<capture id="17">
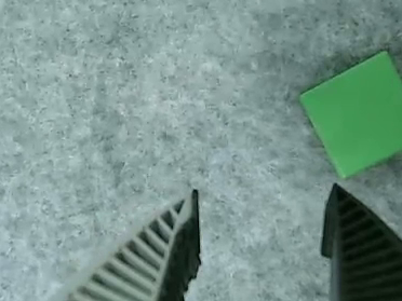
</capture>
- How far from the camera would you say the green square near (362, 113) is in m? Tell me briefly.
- It's 0.173 m away.
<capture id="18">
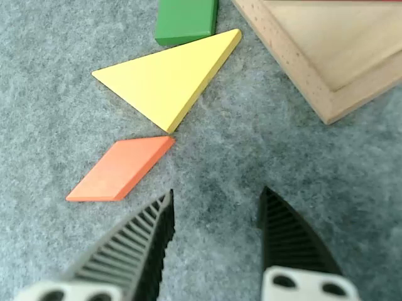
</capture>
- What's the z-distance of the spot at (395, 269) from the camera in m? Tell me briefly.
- It's roughly 0.121 m from the lens.
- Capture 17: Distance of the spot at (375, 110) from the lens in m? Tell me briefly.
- Maybe 0.172 m.
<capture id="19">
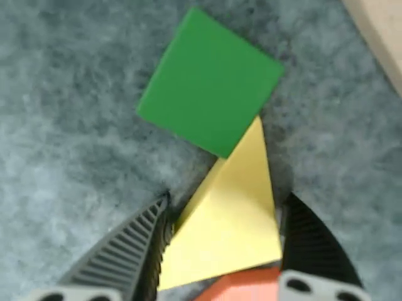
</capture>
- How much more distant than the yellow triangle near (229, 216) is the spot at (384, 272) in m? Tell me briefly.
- Something like 0.050 m.
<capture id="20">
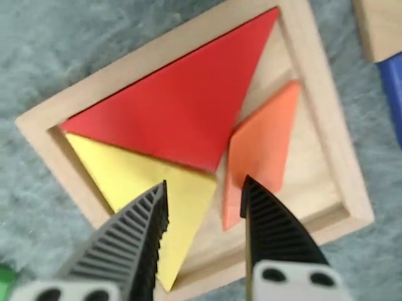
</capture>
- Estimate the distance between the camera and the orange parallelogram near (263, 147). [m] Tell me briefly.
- Looks like 0.125 m.
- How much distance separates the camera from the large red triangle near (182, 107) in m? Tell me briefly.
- Estimated at 0.116 m.
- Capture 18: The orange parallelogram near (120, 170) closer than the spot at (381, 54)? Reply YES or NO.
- NO.
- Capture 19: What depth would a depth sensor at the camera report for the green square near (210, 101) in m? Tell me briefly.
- 0.083 m, roughly.
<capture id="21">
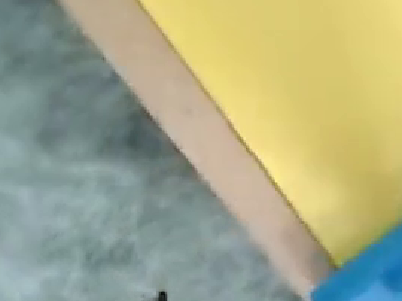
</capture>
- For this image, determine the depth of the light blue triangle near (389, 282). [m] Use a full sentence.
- The camera is 0.127 m from the light blue triangle near (389, 282).
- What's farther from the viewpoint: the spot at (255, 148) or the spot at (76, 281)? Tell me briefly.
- That's the spot at (76, 281).
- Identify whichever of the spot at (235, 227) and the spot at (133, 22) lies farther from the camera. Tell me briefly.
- The spot at (235, 227) is further away.
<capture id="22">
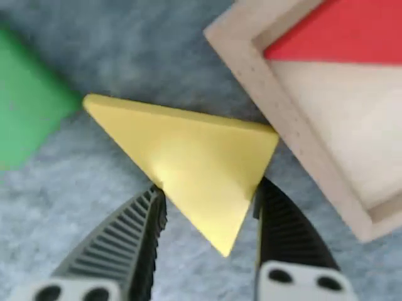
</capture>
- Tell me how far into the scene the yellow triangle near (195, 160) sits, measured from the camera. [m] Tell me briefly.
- It's 0.106 m away.
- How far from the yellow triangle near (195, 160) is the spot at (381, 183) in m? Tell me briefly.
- I get 0.083 m.
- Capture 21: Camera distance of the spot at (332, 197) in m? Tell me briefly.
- I'd say 0.127 m.
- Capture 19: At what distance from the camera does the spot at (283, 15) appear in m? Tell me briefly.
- It's roughly 0.082 m from the lens.
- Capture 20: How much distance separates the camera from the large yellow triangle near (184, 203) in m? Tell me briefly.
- Somewhere near 0.133 m.
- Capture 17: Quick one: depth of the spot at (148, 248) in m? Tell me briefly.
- Estimated at 0.106 m.
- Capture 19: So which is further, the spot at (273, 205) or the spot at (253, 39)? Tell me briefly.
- That would be the spot at (273, 205).
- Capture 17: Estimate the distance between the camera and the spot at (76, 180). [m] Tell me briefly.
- I'd say 0.201 m.
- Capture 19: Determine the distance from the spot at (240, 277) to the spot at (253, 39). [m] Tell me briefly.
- It's about 0.102 m.
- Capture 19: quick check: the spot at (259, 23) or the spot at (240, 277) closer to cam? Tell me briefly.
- The nearer one is the spot at (259, 23).
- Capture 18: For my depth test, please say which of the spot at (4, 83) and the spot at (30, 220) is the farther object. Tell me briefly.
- The spot at (4, 83).
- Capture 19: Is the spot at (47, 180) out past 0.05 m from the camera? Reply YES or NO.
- YES.
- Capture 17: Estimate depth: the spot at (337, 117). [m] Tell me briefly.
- It's about 0.175 m away.
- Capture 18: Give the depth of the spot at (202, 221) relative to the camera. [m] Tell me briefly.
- Approximately 0.151 m.
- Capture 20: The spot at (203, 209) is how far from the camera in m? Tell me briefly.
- Approximately 0.133 m.
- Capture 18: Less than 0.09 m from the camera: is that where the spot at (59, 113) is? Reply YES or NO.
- NO.
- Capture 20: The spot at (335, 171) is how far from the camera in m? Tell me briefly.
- 0.134 m from the camera.
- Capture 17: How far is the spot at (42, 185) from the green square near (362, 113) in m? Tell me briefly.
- Looks like 0.128 m.
